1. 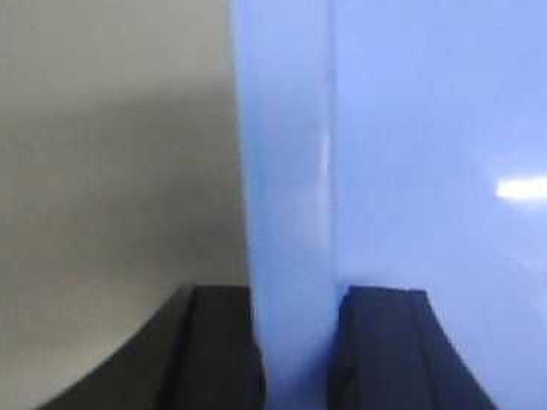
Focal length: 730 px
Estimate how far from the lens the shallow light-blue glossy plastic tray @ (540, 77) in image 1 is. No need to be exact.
16 centimetres

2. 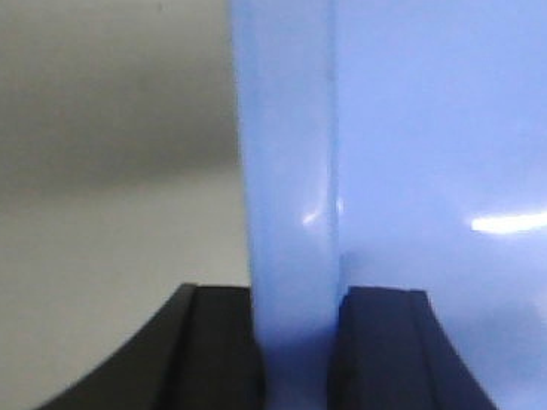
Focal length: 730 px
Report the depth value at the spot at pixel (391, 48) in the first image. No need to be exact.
17 centimetres

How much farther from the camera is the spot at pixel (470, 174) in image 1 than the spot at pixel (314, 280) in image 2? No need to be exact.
6 centimetres

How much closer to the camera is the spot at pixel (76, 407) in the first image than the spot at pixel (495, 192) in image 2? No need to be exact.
8 centimetres

